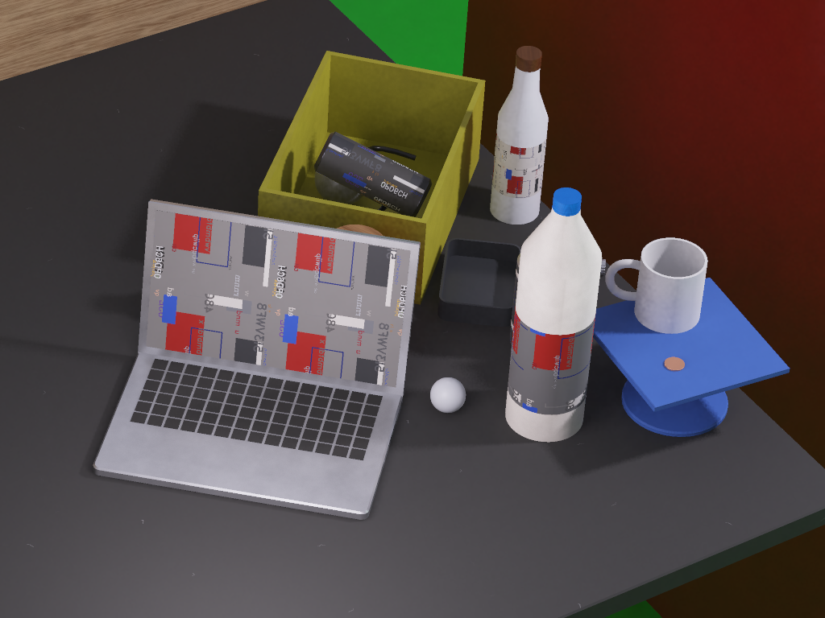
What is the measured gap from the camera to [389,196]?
3.84m

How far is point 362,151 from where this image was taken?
12.592 feet

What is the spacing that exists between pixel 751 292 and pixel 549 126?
17.81 inches

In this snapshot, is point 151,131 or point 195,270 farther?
point 151,131

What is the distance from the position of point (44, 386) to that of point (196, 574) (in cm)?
34.8

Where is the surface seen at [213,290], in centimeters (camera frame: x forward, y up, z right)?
(366.3, 2.0, -22.2)

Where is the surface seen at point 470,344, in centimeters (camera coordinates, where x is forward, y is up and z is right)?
(377.3, -4.0, 6.6)

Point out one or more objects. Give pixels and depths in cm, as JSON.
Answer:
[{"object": "can", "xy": [372, 175], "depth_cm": 383.1}, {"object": "ball", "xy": [448, 395], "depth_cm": 364.9}]

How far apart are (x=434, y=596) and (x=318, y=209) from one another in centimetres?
54.9

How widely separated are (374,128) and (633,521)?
2.414ft

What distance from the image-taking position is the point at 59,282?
381.9 centimetres

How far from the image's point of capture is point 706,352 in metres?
3.64

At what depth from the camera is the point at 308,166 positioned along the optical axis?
4004mm

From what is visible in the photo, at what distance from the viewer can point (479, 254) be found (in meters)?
3.89

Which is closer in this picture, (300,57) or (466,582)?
(466,582)

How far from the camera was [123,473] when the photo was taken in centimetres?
355.2

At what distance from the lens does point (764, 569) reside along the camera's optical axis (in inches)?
170.64
